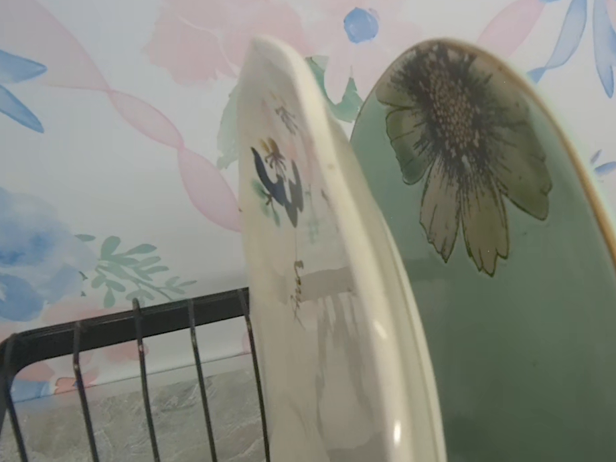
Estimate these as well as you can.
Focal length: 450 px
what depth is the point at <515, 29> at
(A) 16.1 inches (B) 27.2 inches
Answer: (A) 16.1 inches
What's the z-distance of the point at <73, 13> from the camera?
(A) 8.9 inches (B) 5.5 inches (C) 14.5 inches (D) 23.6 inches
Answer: (C) 14.5 inches
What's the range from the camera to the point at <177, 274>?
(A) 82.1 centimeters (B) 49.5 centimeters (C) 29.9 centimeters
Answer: (B) 49.5 centimeters
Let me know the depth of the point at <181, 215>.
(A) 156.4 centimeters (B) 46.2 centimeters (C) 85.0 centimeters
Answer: (B) 46.2 centimeters
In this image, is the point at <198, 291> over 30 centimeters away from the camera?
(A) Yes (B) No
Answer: (A) Yes
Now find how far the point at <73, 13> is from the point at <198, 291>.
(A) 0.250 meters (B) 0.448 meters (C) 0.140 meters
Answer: (A) 0.250 meters
